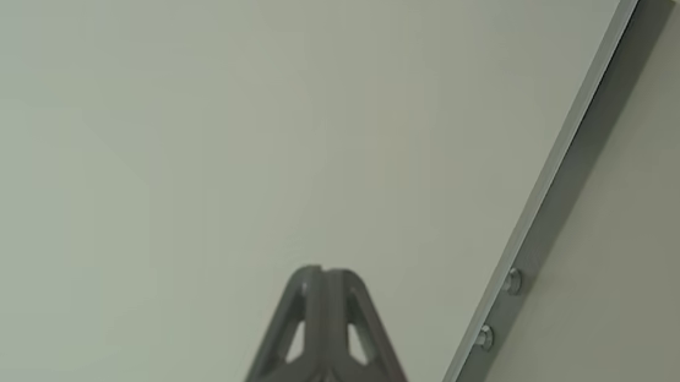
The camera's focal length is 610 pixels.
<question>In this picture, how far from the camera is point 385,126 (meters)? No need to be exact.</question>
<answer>Roughly 0.67 meters.</answer>
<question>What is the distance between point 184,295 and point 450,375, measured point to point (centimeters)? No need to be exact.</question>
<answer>Straight line: 40 centimeters.</answer>
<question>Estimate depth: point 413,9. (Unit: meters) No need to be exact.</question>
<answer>0.62 meters from the camera.</answer>
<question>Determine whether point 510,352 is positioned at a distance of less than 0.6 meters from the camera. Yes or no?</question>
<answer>no</answer>
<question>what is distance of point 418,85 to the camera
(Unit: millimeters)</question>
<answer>The depth is 659 millimeters.</answer>
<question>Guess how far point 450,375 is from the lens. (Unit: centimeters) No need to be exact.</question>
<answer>Somewhere near 86 centimeters.</answer>
